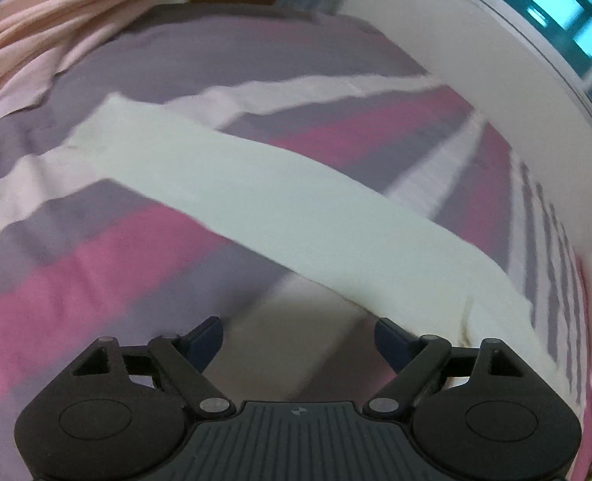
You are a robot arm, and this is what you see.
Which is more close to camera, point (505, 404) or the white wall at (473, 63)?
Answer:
It looks like point (505, 404) is nearer.
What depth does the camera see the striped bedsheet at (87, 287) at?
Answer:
The striped bedsheet at (87, 287) sits about 5.1 inches away.
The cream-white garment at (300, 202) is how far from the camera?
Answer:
About 8.9 inches.
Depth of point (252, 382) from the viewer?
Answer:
About 5.7 inches from the camera.
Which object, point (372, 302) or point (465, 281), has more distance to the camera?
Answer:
Point (465, 281) is more distant.
